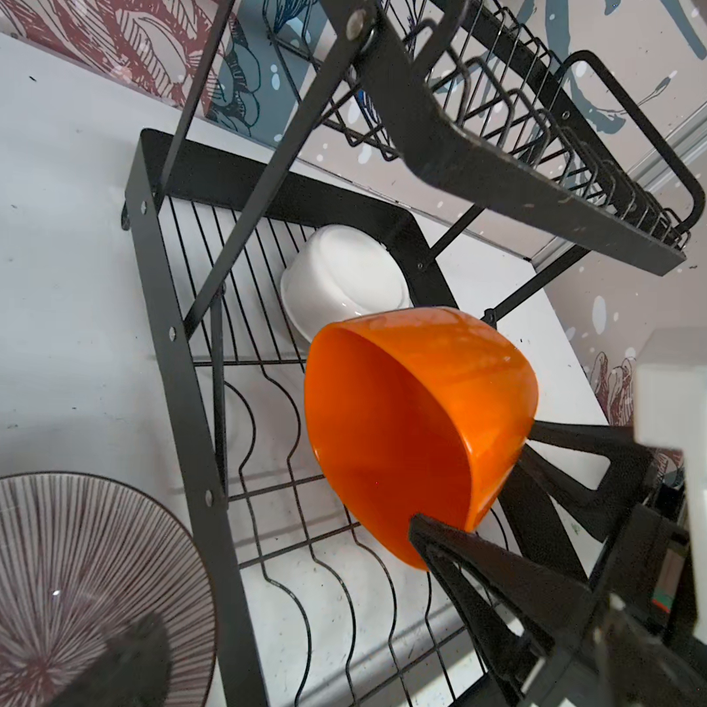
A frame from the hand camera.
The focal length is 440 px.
Say whether the dish rack at 378,701 appears up or down from the orange-patterned bowl at 447,395 in the image. Answer: down
So in this frame, is the orange-patterned bowl at 447,395 off to the right or the left of the gripper? Answer: right
To get the dish rack at 378,701 over to the orange-patterned bowl at 447,395, would it have to move closer to the camera or farther from the camera? Answer: closer
